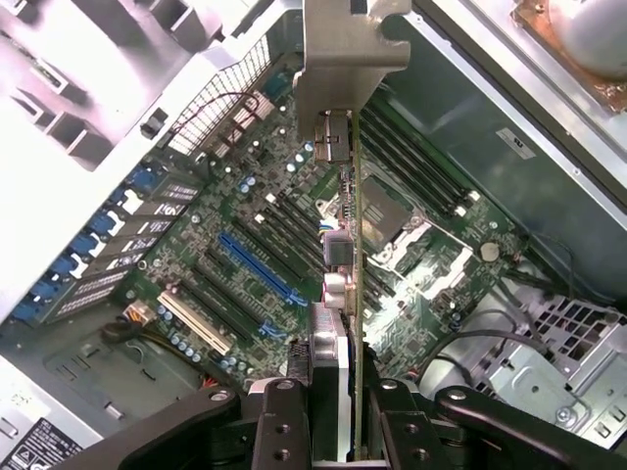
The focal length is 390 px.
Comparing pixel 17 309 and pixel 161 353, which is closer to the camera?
pixel 17 309

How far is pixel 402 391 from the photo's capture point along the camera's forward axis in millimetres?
106

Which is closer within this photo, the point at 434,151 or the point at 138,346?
the point at 138,346

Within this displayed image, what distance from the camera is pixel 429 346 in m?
0.394

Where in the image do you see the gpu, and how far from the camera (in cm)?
[338, 284], 14.1 cm

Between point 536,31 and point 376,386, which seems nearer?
point 376,386

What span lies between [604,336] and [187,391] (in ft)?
1.207

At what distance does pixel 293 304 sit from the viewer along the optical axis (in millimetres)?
387

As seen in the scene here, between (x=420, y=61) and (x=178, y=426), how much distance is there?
267 millimetres

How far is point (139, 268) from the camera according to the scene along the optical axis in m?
0.383

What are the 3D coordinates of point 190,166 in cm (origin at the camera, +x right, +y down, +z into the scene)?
(-11.2, -6.7, 35.4)

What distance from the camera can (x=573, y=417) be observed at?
0.319m

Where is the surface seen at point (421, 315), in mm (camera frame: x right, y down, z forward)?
(111, 78, 392)

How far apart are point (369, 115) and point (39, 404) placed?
1.146 feet

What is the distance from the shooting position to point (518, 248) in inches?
15.40

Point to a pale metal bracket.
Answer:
(338, 55)

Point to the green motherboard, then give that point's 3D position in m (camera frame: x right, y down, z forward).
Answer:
[236, 225], at (-0.073, -0.013, 0.373)

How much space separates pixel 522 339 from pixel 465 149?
0.171m

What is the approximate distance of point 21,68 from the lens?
379mm

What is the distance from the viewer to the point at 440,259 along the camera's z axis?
389mm
